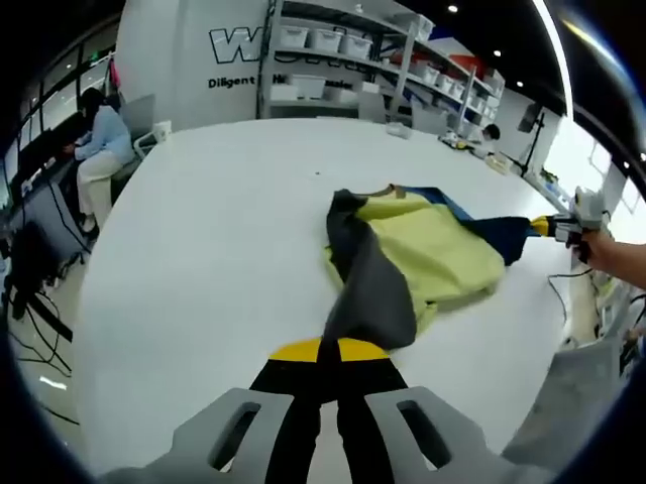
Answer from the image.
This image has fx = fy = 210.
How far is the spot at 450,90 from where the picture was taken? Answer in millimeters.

Maybe 2200 millimeters.

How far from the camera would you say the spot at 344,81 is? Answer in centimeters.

Somewhere near 220.2 centimeters.

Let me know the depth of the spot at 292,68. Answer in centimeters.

Approximately 185.1 centimeters.

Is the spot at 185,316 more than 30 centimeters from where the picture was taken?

no

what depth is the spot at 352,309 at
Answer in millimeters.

That's 120 millimeters.

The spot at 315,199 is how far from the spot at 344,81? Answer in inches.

About 106.9 inches apart.

